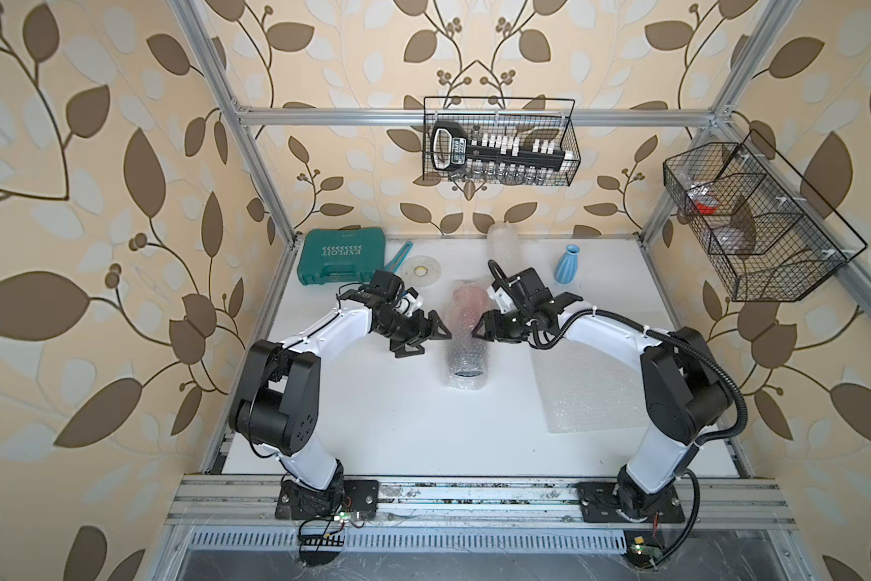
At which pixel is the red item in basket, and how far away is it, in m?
(707, 211), 0.830 m
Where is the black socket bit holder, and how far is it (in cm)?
(452, 147), 85.7 cm
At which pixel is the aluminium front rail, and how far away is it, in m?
(193, 499), 0.771 m
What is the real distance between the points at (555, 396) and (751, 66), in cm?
85.5
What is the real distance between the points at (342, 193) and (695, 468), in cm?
107.0
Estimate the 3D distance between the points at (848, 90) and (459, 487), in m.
1.019
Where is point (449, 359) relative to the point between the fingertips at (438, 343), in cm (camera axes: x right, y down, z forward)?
2.7, 3.1, -1.9
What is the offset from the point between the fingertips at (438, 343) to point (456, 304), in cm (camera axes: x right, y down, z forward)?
4.7, -8.5, 9.0
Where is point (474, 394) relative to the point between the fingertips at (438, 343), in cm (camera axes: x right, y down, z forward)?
8.7, 12.7, 2.8
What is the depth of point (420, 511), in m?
0.749
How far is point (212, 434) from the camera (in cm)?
88.7
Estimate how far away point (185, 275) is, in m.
0.790
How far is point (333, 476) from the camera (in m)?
0.658
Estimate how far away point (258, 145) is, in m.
1.016
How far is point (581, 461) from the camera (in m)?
0.820
